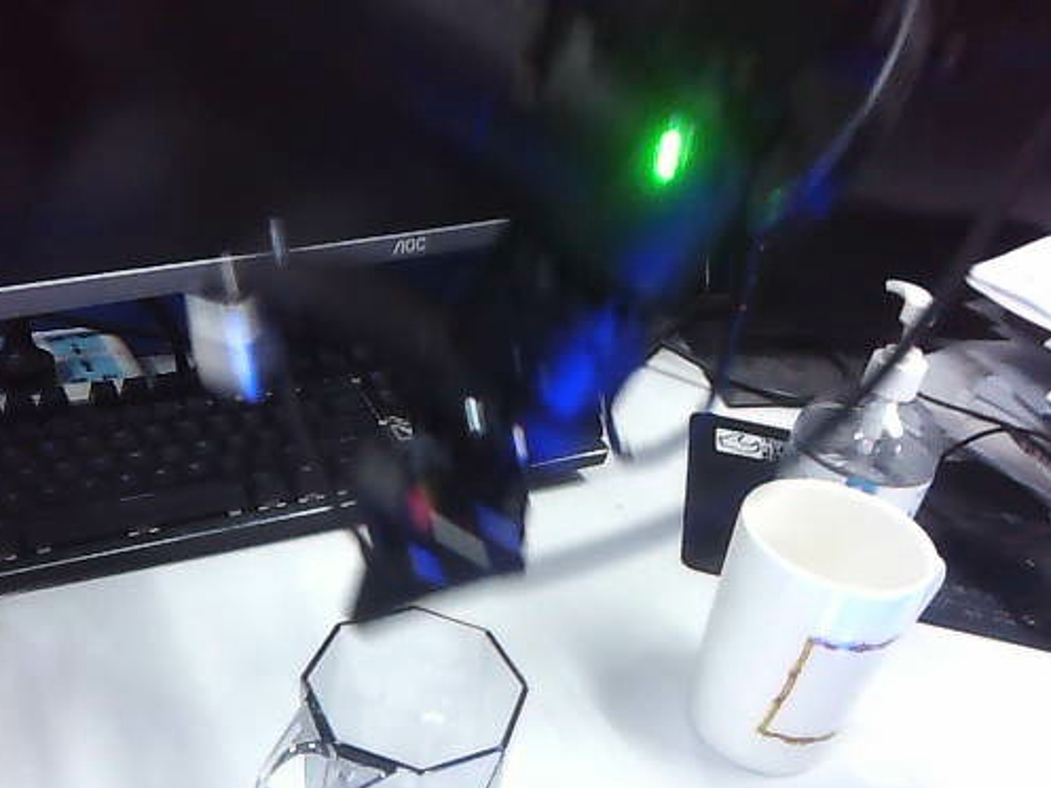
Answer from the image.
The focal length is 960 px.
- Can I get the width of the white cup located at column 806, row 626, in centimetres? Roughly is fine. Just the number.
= 8
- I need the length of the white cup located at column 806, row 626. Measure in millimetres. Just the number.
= 140
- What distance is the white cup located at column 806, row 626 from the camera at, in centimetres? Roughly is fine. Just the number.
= 40
